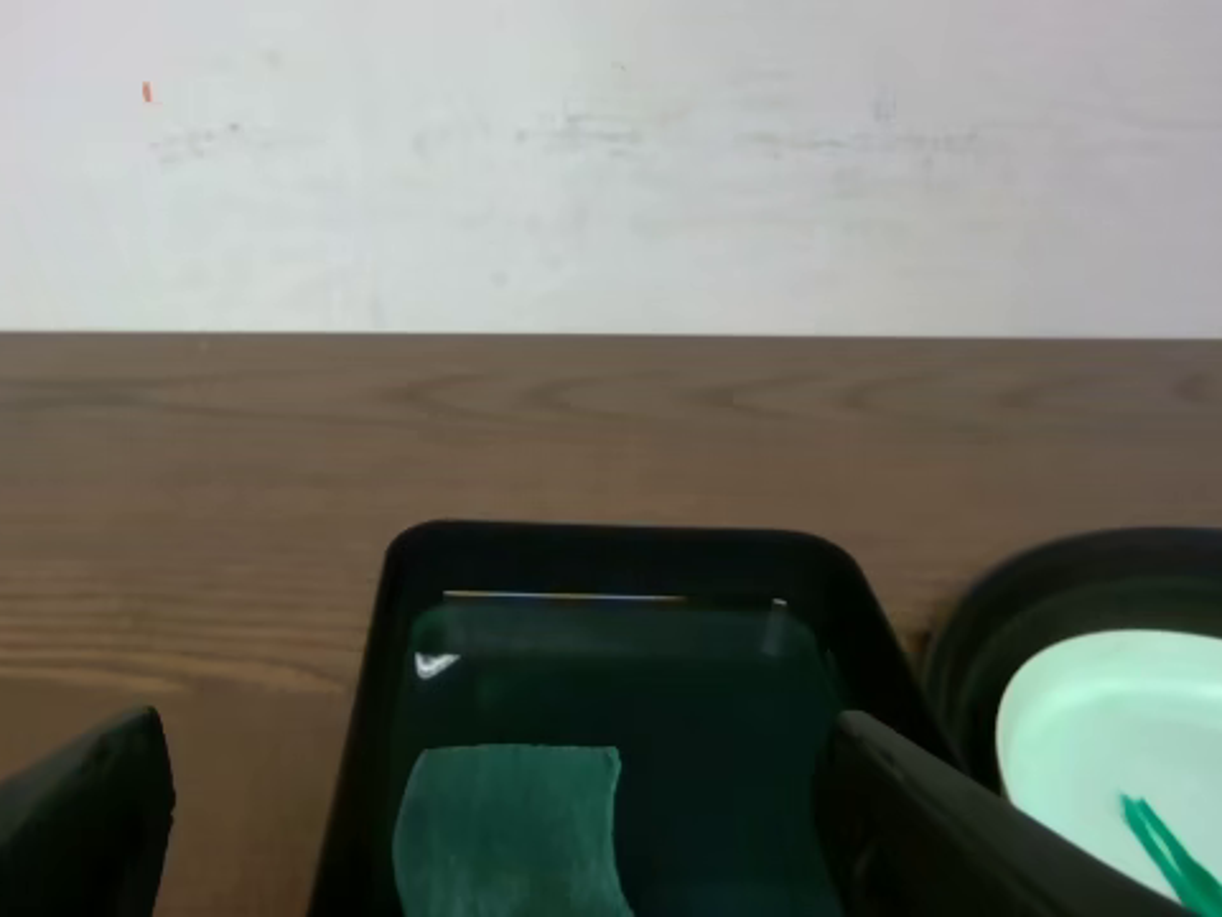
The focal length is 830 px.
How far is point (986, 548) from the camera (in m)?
0.403
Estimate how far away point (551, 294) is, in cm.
59.5
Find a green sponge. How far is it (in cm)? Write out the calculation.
Position in the image: (502, 839)
Edges: (395, 830), (612, 830)
Size in the image = 612 - 395 = 217 px
Physical size ≈ 6.3 cm
Distance from the camera = focal length · physical size / size in the image = 830 · 6.3 / 217 = 24.1 cm
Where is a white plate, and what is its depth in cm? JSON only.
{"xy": [1146, 714], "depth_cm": 30.5}
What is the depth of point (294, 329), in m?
0.607
